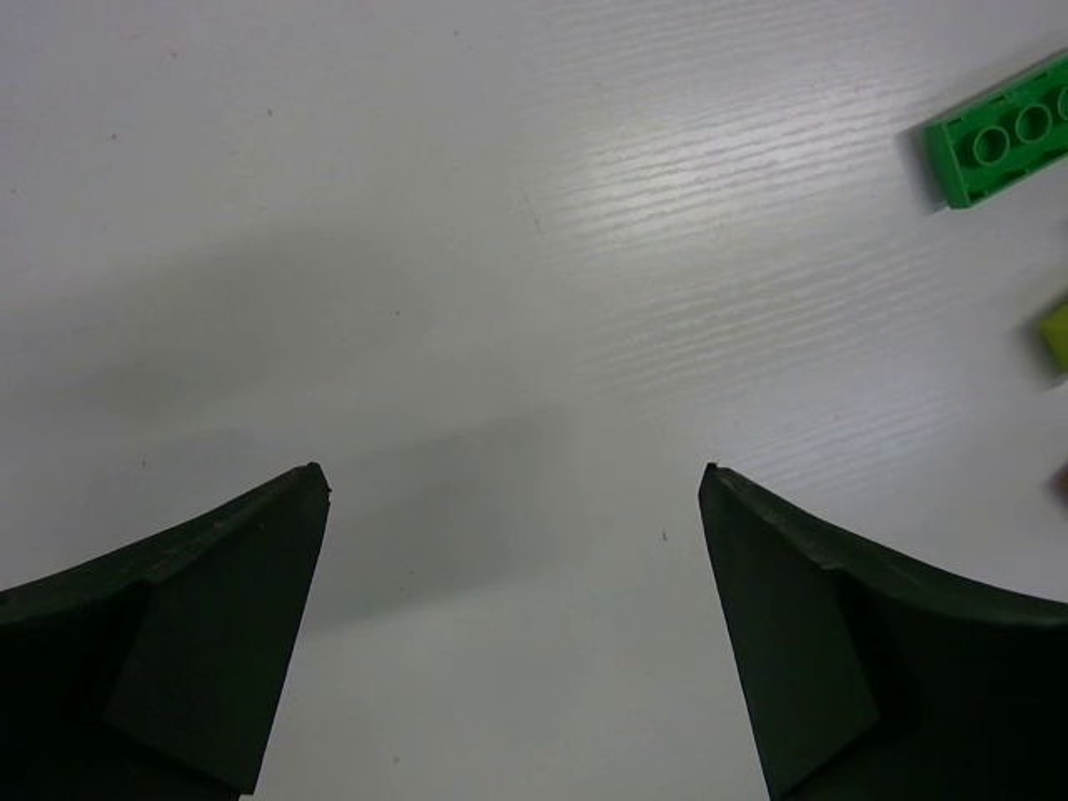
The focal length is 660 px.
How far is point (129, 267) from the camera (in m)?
0.218
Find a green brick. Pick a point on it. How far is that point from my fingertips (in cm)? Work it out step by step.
Where the fingertips would meet: pixel (510, 482), depth ≈ 14.9 cm
Green brick: pixel (998, 141), depth ≈ 22.7 cm
Forward = object depth − fingertip depth = 22.7 − 14.9 = 7.8 cm
Right of the fingertips ≈ 16.7 cm
Down from the fingertips ≈ -11.0 cm
Distance = √(forward² + right² + down²) = √(7.8² + 16.7² + (-11.0)²) = 21.5 cm
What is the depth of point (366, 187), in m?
0.219
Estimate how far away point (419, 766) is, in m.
0.274
